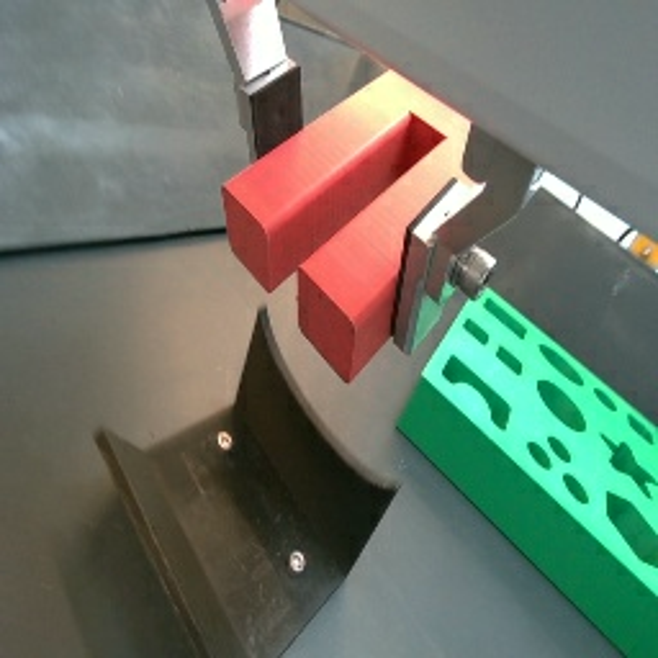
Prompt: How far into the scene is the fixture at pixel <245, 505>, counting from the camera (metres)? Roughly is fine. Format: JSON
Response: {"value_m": 0.25}

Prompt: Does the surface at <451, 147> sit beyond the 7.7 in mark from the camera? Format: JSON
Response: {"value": false}

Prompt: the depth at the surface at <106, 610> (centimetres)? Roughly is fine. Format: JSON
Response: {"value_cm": 20}

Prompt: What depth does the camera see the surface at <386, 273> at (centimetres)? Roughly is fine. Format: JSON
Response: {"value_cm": 12}

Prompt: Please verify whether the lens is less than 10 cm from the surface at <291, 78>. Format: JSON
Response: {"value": false}

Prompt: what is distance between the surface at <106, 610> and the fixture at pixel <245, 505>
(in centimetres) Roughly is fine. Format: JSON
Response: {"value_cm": 8}

